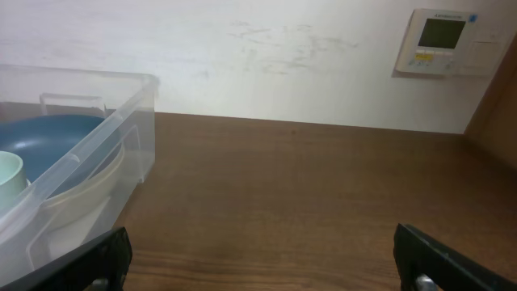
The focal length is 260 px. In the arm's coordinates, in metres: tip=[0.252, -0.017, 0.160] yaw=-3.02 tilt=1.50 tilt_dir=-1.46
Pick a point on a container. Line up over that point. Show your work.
Container: pixel (54, 217)
Going straight down, the gripper lands: below the picture
Error right in the picture ≈ -0.135 m
Error up in the picture ≈ 0.067 m
Picture right, in the arm's axes = (cos(yaw), sin(yaw)) = (cos(-3.02), sin(-3.02)) = (-0.993, -0.121)
Picture up, in the arm's axes = (-sin(yaw), cos(yaw)) = (0.121, -0.993)
Move = error right * picture right + error up * picture up = -0.135 * (-0.993, -0.121) + 0.067 * (0.121, -0.993) = (0.142, -0.050) m
Goal = tip + move = (0.252, -0.017) + (0.142, -0.050) = (0.394, -0.067) m
Length of the move = sqrt(0.142^2 + (-0.050)^2) = 0.151 m
Lined up to begin with (within 0.02 m)? 0.151 >= 0.02, so no
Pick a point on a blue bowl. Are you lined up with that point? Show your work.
Blue bowl: pixel (40, 137)
Going straight down, the gripper lands: below the picture
Error right in the picture ≈ -0.306 m
Error up in the picture ≈ 0.268 m
Picture right, in the arm's axes = (cos(yaw), sin(yaw)) = (cos(-3.02), sin(-3.02)) = (-0.993, -0.121)
Picture up, in the arm's axes = (-sin(yaw), cos(yaw)) = (0.121, -0.993)
Move = error right * picture right + error up * picture up = -0.306 * (-0.993, -0.121) + 0.268 * (0.121, -0.993) = (0.336, -0.229) m
Goal = tip + move = (0.252, -0.017) + (0.336, -0.229) = (0.588, -0.246) m
Length of the move = sqrt(0.336^2 + (-0.229)^2) = 0.407 m
Lined up (within 0.02 m)? 0.407 >= 0.02, so no
